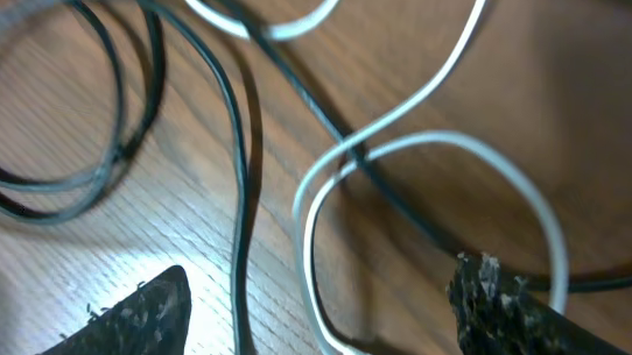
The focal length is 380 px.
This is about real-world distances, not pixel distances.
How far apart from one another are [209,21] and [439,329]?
16.7cm

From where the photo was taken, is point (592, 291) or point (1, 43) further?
point (1, 43)

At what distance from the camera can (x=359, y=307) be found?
15.9 centimetres

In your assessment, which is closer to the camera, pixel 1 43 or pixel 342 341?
pixel 342 341

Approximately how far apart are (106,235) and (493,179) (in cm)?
17.1

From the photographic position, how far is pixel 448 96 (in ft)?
0.53

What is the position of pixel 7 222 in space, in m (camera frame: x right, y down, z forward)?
(-0.144, 0.021, 0.175)

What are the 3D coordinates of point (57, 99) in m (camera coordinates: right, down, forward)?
(-0.123, -0.037, 0.175)

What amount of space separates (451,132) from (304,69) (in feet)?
0.23

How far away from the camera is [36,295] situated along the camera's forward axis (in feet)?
0.56

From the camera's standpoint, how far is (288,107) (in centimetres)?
16.6

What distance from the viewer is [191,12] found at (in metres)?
0.17

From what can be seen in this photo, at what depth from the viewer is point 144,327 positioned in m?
0.07

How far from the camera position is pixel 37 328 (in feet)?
0.56

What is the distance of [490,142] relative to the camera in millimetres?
158

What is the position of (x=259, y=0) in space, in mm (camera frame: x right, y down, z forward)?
(-26, -81, 169)

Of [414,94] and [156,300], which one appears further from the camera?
[414,94]

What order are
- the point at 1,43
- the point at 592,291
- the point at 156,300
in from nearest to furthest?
the point at 156,300
the point at 592,291
the point at 1,43

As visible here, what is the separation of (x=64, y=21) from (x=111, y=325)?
17.3cm

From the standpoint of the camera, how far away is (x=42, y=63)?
177 mm

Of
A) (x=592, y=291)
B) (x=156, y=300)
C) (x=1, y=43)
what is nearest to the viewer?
(x=156, y=300)

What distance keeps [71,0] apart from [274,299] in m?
0.17

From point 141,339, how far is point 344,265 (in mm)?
98
